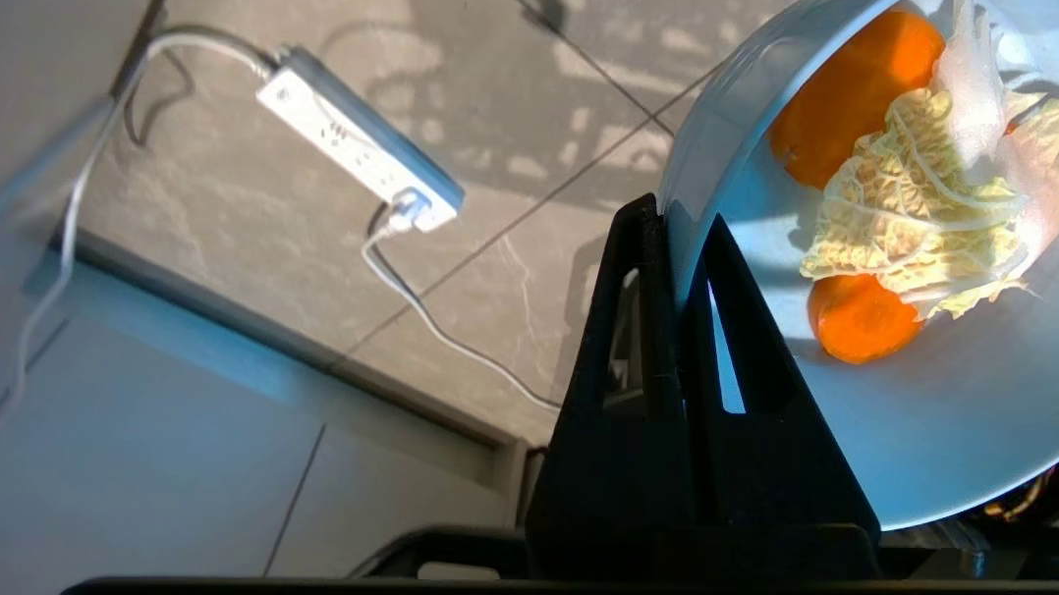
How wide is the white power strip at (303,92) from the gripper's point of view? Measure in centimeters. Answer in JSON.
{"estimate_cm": 6}

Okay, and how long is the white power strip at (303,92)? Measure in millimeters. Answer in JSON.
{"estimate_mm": 205}

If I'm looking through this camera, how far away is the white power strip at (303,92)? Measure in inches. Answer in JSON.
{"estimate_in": 22}

